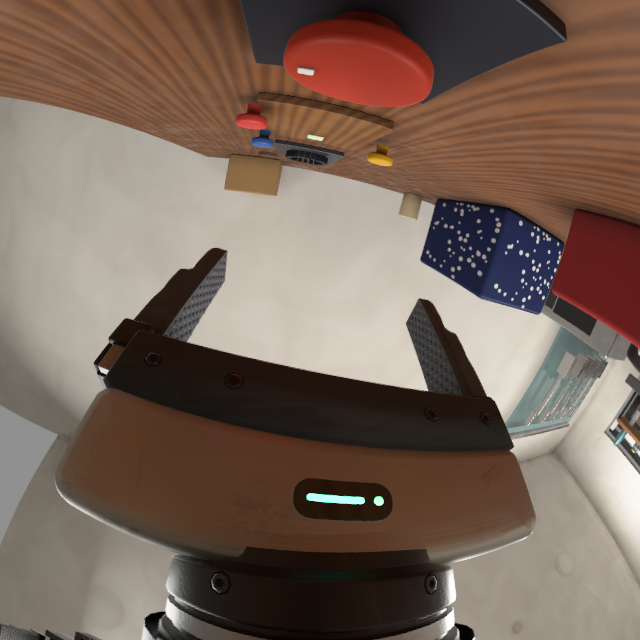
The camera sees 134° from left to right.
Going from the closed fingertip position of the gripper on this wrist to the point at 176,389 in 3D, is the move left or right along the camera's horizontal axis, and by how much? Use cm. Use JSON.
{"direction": "left", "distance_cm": 3.3}

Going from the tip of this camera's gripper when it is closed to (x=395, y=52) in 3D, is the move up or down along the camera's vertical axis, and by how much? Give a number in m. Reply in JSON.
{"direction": "up", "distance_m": 0.082}

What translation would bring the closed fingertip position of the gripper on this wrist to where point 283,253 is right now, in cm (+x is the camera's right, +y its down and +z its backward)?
(-15.4, -26.0, -96.1)

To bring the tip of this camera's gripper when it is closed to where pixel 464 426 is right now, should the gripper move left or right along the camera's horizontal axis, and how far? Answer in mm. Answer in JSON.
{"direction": "right", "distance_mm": 38}

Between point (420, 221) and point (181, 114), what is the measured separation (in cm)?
105.2

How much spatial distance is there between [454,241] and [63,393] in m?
2.429

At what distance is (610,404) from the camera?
1842mm

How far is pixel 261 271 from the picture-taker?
1136 millimetres

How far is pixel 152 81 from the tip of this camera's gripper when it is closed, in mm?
281

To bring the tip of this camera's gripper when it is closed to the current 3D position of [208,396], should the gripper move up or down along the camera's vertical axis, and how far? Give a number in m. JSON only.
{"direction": "down", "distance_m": 0.034}

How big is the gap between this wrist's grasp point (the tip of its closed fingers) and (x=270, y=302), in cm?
107.5

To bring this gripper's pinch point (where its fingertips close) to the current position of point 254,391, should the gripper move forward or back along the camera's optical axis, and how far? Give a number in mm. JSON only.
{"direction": "back", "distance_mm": 94}

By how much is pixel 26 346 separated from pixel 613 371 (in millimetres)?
5720

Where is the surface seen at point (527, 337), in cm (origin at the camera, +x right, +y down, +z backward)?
(141.4, 11.9, -148.8)

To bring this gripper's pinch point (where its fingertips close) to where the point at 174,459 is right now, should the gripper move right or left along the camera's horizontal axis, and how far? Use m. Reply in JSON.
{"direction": "left", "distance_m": 0.027}

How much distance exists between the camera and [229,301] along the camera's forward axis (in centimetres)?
117.8

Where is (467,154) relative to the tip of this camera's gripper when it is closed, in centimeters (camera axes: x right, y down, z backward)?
(18.2, -18.8, -11.0)

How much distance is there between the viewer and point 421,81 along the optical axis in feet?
0.260

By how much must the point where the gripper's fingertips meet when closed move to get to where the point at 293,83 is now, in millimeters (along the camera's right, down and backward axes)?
(-26, -200, -33)

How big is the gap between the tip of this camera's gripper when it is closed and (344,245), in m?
1.022
